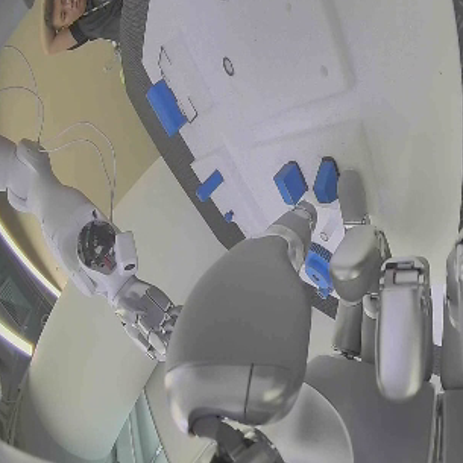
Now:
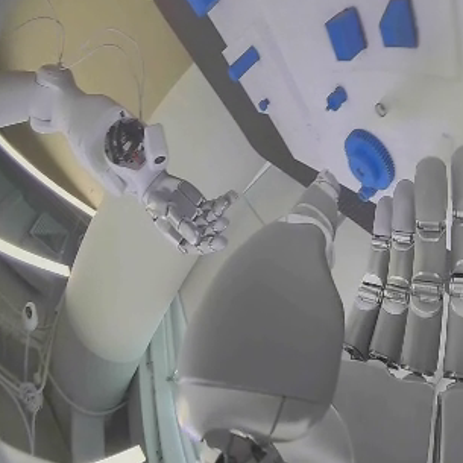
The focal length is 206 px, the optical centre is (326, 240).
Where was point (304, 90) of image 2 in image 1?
[263, 211]
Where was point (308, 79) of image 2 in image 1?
[266, 204]
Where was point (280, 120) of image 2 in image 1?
[244, 228]
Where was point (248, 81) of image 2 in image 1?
[216, 197]
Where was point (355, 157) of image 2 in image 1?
[310, 266]
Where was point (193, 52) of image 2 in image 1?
[164, 155]
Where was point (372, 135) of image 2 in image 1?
[322, 251]
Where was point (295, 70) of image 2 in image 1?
[254, 195]
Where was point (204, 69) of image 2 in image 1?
[173, 170]
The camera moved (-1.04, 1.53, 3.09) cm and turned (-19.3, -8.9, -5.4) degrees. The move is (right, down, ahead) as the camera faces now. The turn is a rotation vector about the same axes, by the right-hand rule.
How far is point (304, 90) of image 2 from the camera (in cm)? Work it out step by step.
Same point in image 1: (263, 211)
Lens distortion: too large to triangulate
Depth ≈ 20.4 cm
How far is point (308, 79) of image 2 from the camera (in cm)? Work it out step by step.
Same point in image 1: (266, 204)
Lens distortion: too large to triangulate
Depth ≈ 18.4 cm
